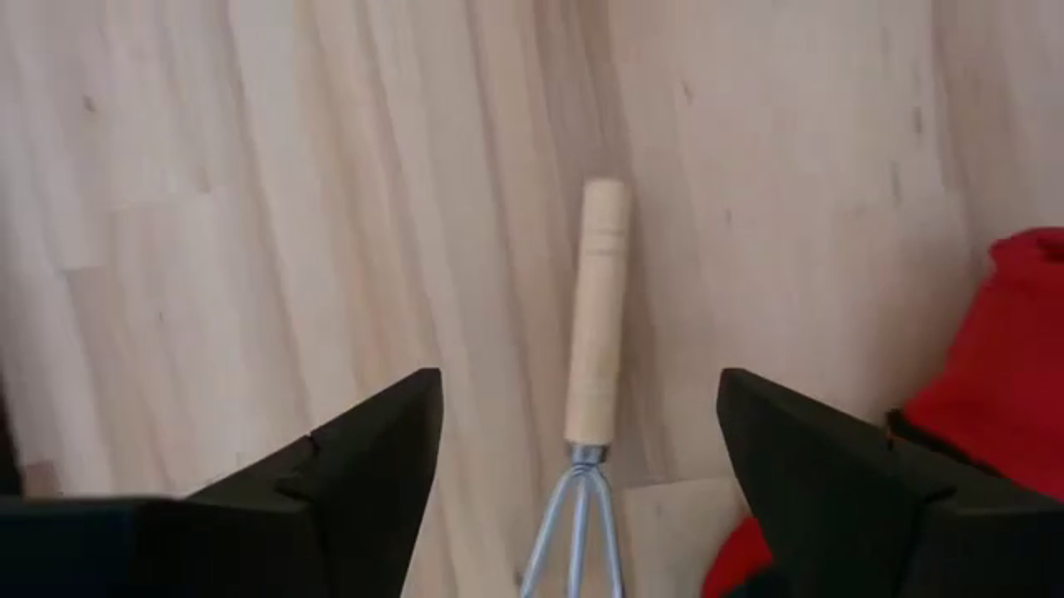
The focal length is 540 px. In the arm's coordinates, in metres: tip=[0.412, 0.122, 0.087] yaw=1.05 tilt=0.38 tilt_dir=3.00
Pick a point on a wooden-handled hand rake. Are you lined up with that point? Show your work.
Wooden-handled hand rake: pixel (597, 316)
Where the gripper would land: (600, 357)
Error right in the picture ≈ -0.002 m
Error up in the picture ≈ 0.015 m
Picture right, in the arm's axes = (cos(yaw), sin(yaw)) = (cos(1.05), sin(1.05)) = (0.498, 0.867)
Picture up, in the arm's axes = (-sin(yaw), cos(yaw)) = (-0.867, 0.498)
Move = error right * picture right + error up * picture up = -0.002 * (0.498, 0.867) + 0.015 * (-0.867, 0.498) = (-0.014, 0.006) m
Goal = tip + move = (0.412, 0.122) + (-0.014, 0.006) = (0.398, 0.128) m
Length of the move = sqrt((-0.014)^2 + 0.006^2) = 0.015 m
Lined up (within 0.02 m)? 0.015 < 0.02, so yes
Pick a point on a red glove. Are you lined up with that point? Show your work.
Red glove: pixel (998, 366)
Where the gripper would land: (600, 357)
Error right in the picture ≈ 0.115 m
Error up in the picture ≈ 0.002 m
Picture right, in the arm's axes = (cos(yaw), sin(yaw)) = (cos(1.05), sin(1.05)) = (0.498, 0.867)
Picture up, in the arm's axes = (-sin(yaw), cos(yaw)) = (-0.867, 0.498)
Move = error right * picture right + error up * picture up = 0.115 * (0.498, 0.867) + 0.002 * (-0.867, 0.498) = (0.056, 0.101) m
Goal = tip + move = (0.412, 0.122) + (0.056, 0.101) = (0.468, 0.223) m
Length of the move = sqrt(0.056^2 + 0.101^2) = 0.115 m
Lined up (within 0.02 m)? 0.115 >= 0.02, so no
